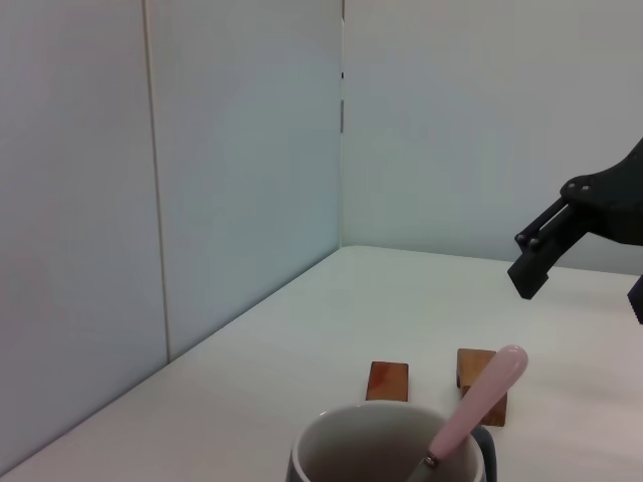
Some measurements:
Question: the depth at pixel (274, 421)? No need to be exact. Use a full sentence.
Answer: In this image, the depth of pixel (274, 421) is roughly 43 cm.

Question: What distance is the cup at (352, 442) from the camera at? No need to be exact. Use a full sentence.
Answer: The distance from the camera to the cup at (352, 442) comes out to 28 cm.

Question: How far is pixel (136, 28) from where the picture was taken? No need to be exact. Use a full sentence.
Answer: The distance from the camera to pixel (136, 28) comes out to 45 cm.

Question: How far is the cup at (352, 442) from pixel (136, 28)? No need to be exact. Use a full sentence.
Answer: The actual distance between the cup at (352, 442) and pixel (136, 28) is close to 34 cm.

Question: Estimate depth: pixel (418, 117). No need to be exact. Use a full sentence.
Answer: Relative to the camera, pixel (418, 117) sits at a depth of 81 cm.

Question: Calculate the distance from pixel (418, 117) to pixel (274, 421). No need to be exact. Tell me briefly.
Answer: Straight-line distance, pixel (418, 117) to pixel (274, 421): 50 cm.

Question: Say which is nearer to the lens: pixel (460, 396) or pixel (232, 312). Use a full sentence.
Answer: Looking at pixel (460, 396) and pixel (232, 312), the camera sits closer to pixel (460, 396).

